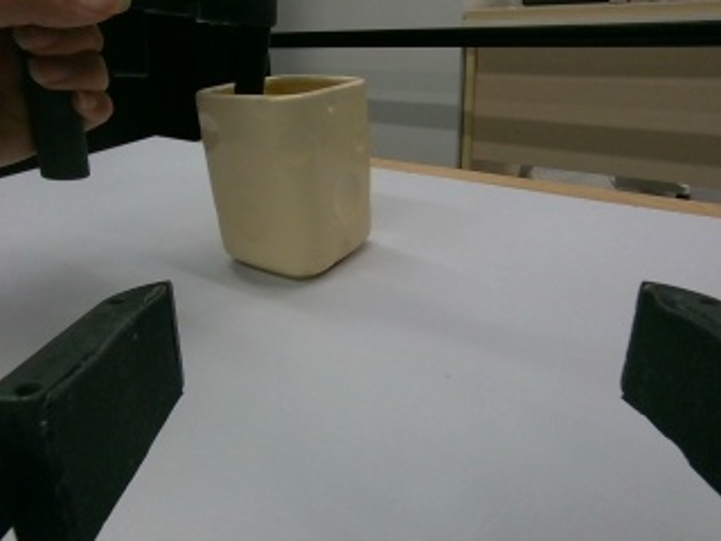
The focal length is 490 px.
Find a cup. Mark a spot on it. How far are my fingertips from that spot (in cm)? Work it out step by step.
Where the fingertips would meet: pixel (396, 298), depth ≈ 11.2 cm
Cup: pixel (282, 136), depth ≈ 25.5 cm
Forward = object depth - fingertip depth = 25.5 - 11.2 = 14.3 cm
Right of the fingertips ≈ -4.8 cm
Down from the fingertips ≈ -7.6 cm
Total distance = √(forward² + right² + down²) = √(14.3² + (-4.8)² + (-7.6)²) = 16.9 cm
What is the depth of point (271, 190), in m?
0.273
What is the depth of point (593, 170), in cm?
137.3
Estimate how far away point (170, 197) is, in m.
0.459
